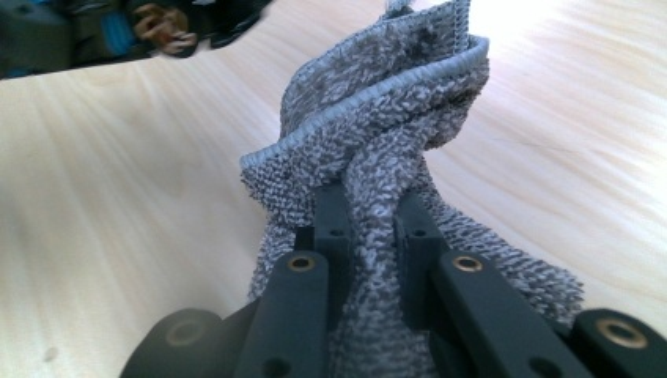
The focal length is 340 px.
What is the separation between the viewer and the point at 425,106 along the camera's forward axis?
91 mm

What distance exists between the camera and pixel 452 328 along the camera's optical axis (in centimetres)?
6.3

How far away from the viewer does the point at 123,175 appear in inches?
8.34

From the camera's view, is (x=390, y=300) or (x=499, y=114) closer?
(x=390, y=300)

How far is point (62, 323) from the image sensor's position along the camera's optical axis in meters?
0.167

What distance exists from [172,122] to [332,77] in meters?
0.171

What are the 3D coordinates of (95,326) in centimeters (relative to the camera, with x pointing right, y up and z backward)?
(-11.5, -6.6, -16.4)

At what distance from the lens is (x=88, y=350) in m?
0.158

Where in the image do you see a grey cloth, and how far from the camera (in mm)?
(378, 158), 92 mm

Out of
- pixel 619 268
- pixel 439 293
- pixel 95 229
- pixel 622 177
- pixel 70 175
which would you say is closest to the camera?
pixel 439 293

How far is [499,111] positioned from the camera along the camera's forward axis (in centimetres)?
20.4

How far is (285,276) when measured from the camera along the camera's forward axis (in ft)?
0.221

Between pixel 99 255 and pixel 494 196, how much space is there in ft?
0.698

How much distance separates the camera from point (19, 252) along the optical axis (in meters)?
0.191

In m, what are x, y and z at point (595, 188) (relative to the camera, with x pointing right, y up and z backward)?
(0.133, 0.001, -0.171)

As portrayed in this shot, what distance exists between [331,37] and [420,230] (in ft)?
0.733

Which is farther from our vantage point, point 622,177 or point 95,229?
point 95,229

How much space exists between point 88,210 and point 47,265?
0.115 feet
